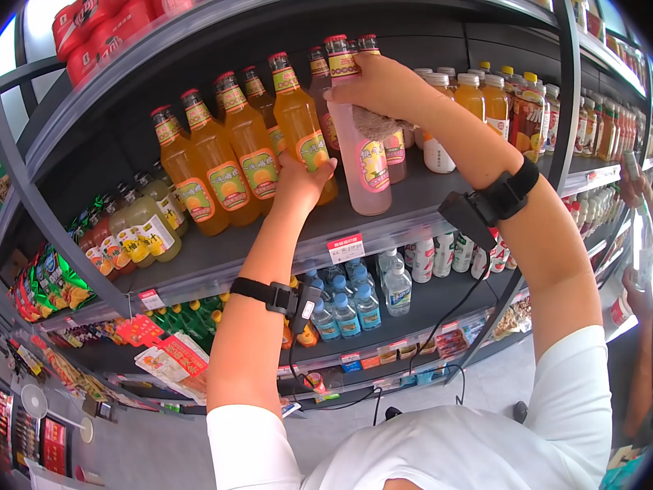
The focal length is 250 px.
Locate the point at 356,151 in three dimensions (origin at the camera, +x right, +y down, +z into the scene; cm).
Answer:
(3.9, -12.2, 31.0)

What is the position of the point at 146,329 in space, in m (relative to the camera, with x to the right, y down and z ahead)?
(-0.371, 0.172, 0.395)

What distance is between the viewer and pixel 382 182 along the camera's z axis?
34.6 centimetres

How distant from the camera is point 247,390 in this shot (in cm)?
23.1

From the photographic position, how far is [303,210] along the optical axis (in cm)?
33.1

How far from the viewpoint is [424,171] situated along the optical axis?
453 mm

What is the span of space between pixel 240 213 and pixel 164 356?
379 mm

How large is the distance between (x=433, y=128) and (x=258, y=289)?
10.00 inches

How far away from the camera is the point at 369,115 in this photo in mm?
235

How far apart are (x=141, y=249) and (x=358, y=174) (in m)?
0.43

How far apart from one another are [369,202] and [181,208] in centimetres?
40.5

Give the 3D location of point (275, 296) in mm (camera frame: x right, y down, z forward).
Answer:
(-60, 61, 290)

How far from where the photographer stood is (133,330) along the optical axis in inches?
15.10

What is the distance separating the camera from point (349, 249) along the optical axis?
1.203 ft

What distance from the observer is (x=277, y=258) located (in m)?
0.30

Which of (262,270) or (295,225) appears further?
(295,225)

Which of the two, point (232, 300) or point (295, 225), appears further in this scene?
point (295, 225)

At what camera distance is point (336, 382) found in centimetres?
89.0

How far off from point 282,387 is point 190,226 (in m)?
0.67

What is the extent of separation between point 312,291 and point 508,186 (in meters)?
0.27
